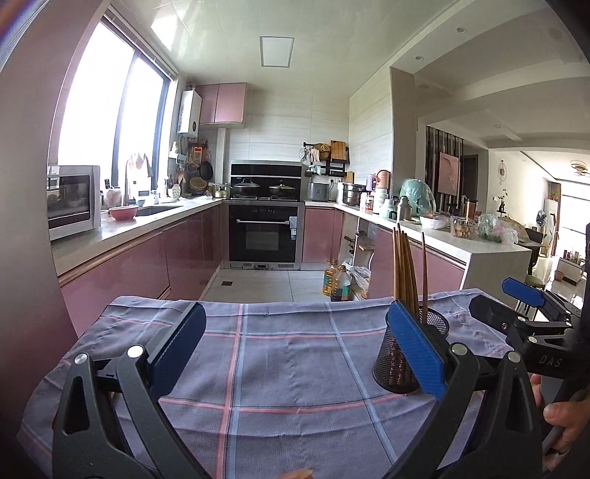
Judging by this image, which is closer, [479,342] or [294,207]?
[479,342]

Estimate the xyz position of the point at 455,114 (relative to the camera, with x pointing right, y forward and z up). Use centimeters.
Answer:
(220.4, 220.7, 172.5)

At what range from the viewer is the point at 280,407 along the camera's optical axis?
0.214m

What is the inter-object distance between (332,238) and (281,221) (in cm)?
61.0

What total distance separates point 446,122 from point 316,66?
2.459 metres

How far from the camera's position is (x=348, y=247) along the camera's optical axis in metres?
2.131

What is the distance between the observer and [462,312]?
404 mm

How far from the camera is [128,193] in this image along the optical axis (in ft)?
4.315

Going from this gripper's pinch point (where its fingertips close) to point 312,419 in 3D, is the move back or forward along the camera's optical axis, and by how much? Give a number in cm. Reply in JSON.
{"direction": "forward", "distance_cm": 6.7}

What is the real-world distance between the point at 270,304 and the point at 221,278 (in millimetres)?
2004

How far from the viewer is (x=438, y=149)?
3106 mm

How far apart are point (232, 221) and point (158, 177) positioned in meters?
0.986

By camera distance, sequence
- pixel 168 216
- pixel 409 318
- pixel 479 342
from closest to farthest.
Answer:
1. pixel 409 318
2. pixel 479 342
3. pixel 168 216

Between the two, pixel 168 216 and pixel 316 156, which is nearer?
pixel 168 216

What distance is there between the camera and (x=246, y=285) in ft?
7.133

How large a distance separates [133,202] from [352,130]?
265.9cm

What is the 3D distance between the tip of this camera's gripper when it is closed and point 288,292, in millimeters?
2035

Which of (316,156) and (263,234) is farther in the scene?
(316,156)

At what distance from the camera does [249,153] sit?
2811 mm

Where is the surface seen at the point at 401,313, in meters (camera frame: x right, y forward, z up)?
(0.051, 0.098, -0.036)

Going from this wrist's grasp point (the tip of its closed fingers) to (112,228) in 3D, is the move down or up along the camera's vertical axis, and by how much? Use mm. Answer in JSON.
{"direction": "up", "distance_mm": 74}

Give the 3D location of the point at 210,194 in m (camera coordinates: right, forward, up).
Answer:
(-1.065, 2.630, 0.546)

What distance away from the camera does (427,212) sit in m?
1.588

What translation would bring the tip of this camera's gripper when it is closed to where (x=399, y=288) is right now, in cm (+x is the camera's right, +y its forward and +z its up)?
(14.0, 15.3, -3.4)

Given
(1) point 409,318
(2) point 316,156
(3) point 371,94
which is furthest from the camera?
(2) point 316,156

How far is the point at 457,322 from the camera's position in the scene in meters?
0.367

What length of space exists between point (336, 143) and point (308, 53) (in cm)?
137.7
